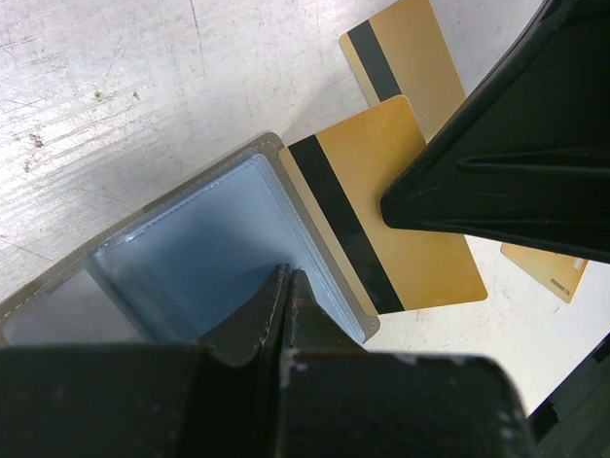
Input: what depth is the surface at (x=248, y=132) at
Use cm. Answer in JSON.
Output: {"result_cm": 14.8}
Input: I'd like the distance from the camera to the surface at (x=548, y=288). Use cm. Answer in JSON.
Output: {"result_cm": 24.4}
Input: i need the depth for the surface at (x=49, y=95)
Use cm. Answer in JSON.
Output: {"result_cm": 11.9}
